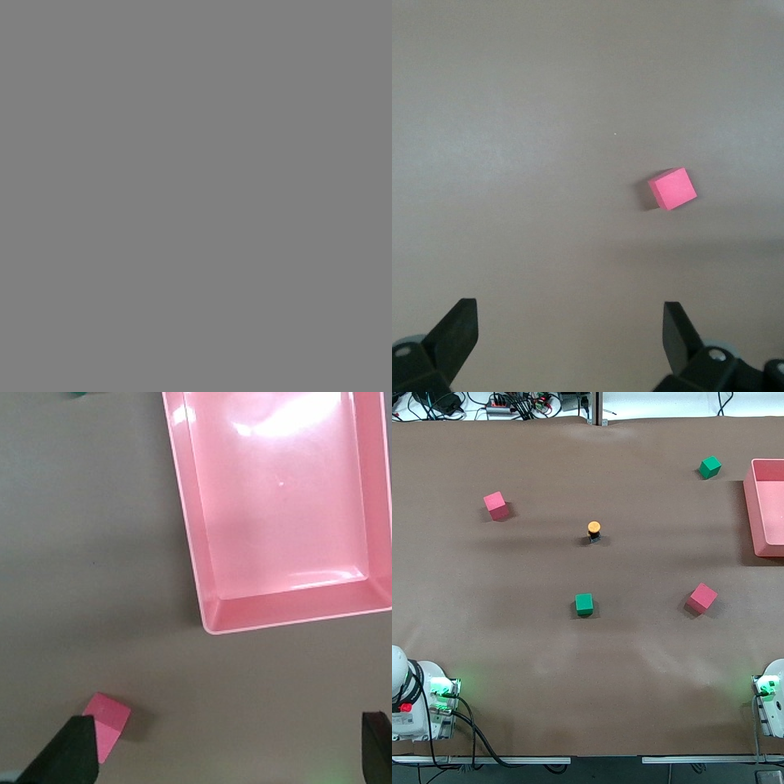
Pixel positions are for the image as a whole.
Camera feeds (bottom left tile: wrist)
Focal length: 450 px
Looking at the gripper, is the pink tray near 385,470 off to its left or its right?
right
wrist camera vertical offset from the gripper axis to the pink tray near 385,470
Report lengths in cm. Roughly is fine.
up: 11 cm
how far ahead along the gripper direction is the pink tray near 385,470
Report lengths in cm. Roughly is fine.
36 cm
